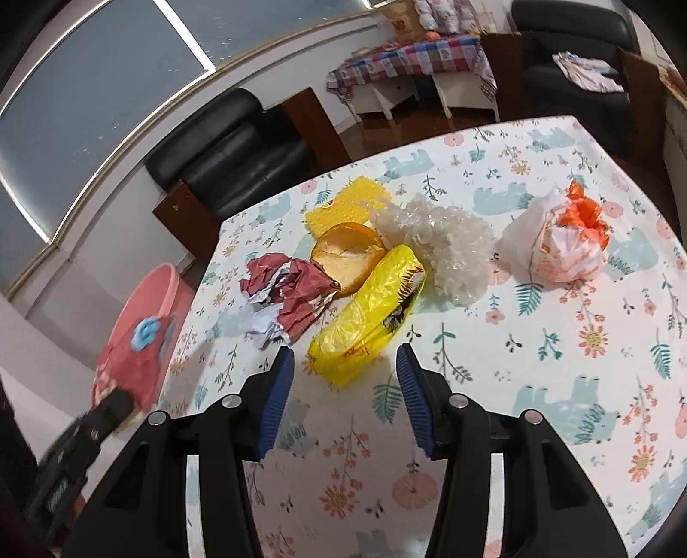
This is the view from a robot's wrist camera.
Query: Where along the depth axis is the spot at pixel <185, 201>, counting from the camera?
Result: 90.0cm
Query: How far is the spot at pixel <440, 90> from where the picture was taken?
Result: 122.1cm
Query: I need the actual distance from the spot at pixel <440, 90> to the spot at pixel <290, 239>, not the on-screen one.
Result: 160.4cm
Query: How much depth separates the spot at pixel <286, 307> from the spot at pixel <209, 122>?
Result: 103.5cm
Query: Tell me if the spot at pixel <533, 262> is beyond 22cm from the camera.
Result: nope
Query: I'd like the distance from the camera to the spot at pixel <290, 239>.
Result: 28.2cm
